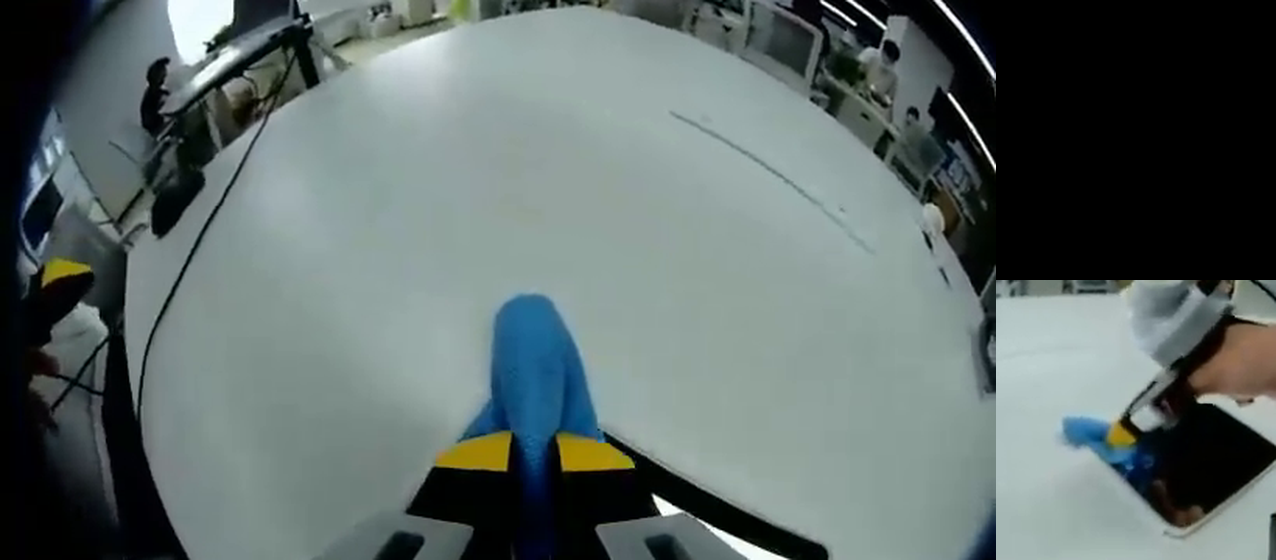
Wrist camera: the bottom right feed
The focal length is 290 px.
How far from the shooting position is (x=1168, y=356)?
0.230 meters

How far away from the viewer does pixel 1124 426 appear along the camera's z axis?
0.294 meters

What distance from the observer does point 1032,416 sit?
0.374 metres

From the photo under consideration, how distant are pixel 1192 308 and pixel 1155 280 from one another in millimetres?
35

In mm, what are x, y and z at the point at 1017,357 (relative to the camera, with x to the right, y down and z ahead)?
(-232, -121, 529)

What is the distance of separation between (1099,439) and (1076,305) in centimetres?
79.8

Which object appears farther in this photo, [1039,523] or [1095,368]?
[1095,368]

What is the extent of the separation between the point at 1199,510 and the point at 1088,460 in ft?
0.437

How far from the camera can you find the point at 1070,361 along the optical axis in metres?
0.546

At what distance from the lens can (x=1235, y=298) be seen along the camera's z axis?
1.252m

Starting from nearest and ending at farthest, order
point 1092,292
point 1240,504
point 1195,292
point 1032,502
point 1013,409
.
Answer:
point 1195,292, point 1032,502, point 1240,504, point 1013,409, point 1092,292

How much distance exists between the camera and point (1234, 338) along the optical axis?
0.736 feet

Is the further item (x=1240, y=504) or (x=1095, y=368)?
(x=1095, y=368)

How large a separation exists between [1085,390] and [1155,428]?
211 mm

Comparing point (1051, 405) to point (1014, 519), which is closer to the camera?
point (1014, 519)

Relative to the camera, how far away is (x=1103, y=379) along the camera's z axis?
1.636 feet

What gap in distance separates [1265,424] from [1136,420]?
27.9 cm

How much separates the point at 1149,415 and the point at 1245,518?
15.2 cm

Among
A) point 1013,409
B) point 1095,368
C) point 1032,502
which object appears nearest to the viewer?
point 1032,502

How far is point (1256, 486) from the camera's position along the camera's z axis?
0.323 m

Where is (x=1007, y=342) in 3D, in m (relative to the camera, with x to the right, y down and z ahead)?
(-0.286, -0.171, 0.591)

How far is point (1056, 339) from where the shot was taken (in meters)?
0.643

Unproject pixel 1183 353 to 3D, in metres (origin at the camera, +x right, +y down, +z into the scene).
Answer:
(0.039, -0.052, 0.228)
